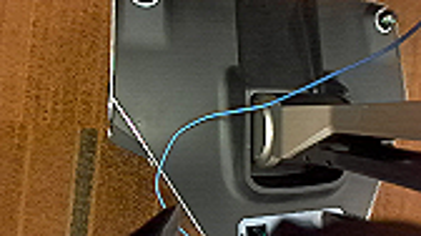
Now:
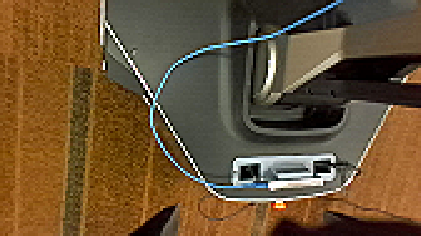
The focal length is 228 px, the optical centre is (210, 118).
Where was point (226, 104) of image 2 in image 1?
[228, 166]
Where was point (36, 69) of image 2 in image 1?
[44, 133]
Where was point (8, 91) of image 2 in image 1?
[16, 156]
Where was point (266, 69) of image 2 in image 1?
[264, 132]
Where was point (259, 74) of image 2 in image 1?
[258, 138]
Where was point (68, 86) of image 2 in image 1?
[74, 147]
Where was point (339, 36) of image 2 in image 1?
[328, 113]
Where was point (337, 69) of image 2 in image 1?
[329, 139]
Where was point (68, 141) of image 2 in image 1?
[72, 202]
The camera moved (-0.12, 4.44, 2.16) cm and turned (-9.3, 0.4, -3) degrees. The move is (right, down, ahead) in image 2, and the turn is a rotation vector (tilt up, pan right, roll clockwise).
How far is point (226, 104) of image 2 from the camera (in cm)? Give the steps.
In image 1: (228, 166)
Lens distortion: small
Without the rotation = (228, 166) rotated by (9.3, -0.4, 3) degrees = (225, 129)
Parallax in y = 129 − 104 = 25 px
Pixels from centre = 129 − 118 = 11 px
Depth = (focal length × move down − pixels from centre × move ahead) / parallax = (228 × 4.44 − 11 × 2.16) / 25 = (1012.32 − 23.76) / 25 = 988.56 / 25 = 39.5 cm
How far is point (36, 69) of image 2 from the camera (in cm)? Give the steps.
In image 1: (44, 133)
Lens distortion: small
Without the rotation = (44, 133) rotated by (9.3, -0.4, 3) degrees = (41, 87)
Parallax in y = 87 − 69 = 18 px
Pixels from centre = 87 − 118 = -31 px
Depth = (focal length × move down − pixels from centre × move ahead) / parallax = (228 × 4.44 − (-31) × 2.16) / 18 = (1012.32 − (-66.96)) / 18 = 1079.28 / 18 = 60.0 cm
